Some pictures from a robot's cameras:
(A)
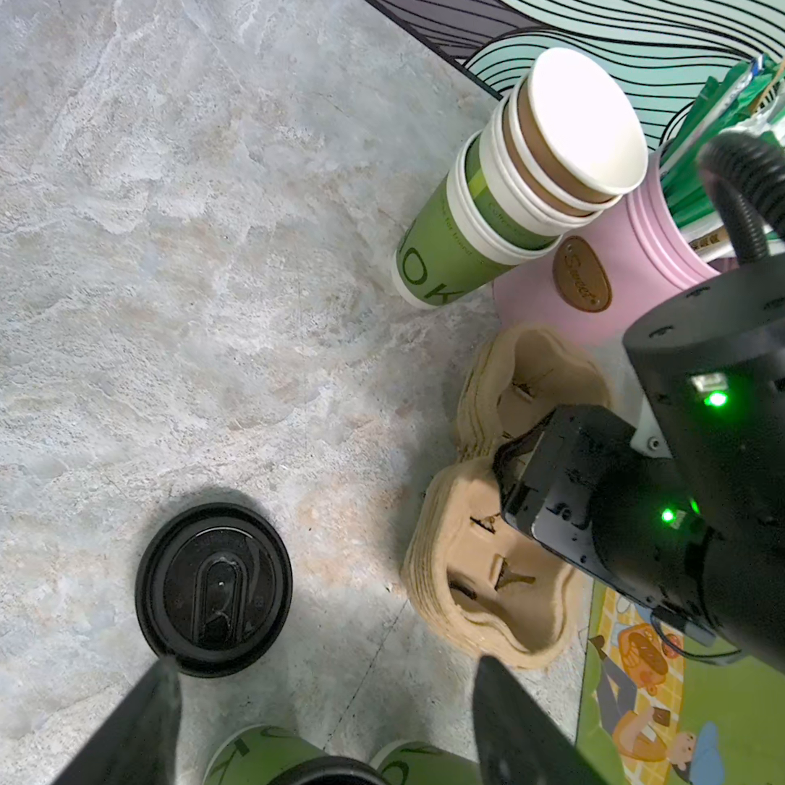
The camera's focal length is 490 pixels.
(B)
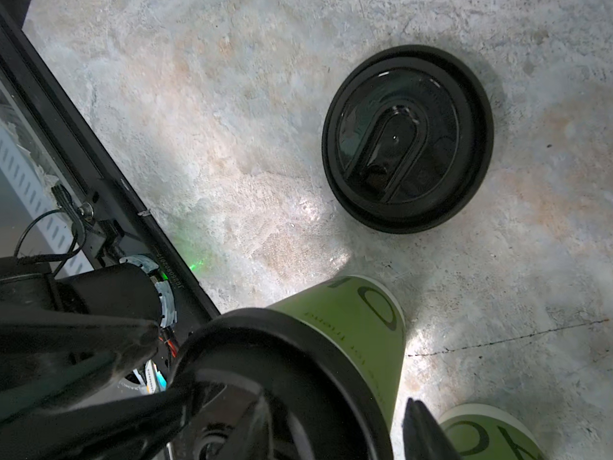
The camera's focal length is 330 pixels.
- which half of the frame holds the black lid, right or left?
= right
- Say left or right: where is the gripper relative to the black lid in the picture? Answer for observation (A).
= right
